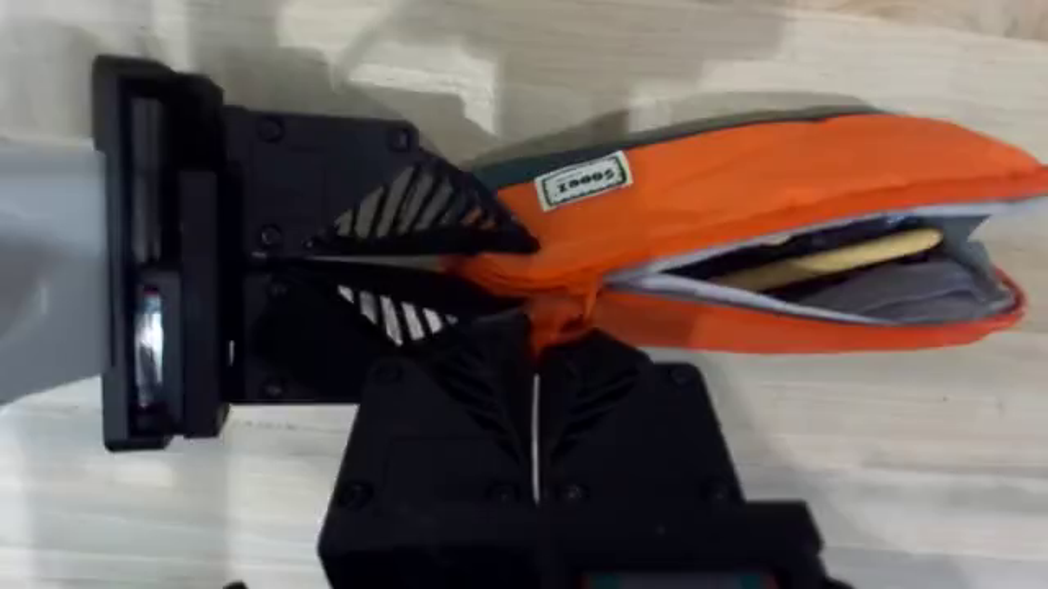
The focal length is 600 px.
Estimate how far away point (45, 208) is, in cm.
14.4
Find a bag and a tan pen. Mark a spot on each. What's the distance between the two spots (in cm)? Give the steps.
Bag: pixel (835, 203), depth: about 20.6 cm
Tan pen: pixel (783, 272), depth: about 25.8 cm
Gap in the image plane: about 2.3 cm
Depth gap = 25.8 - 20.6 = 5.2 cm
Total distance = sqrt(gap in the image plane^2 + depth gap^2) = sqrt(2.3^2 + 5.2^2) = 5.7 cm
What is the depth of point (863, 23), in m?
0.26
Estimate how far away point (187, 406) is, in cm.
15.6
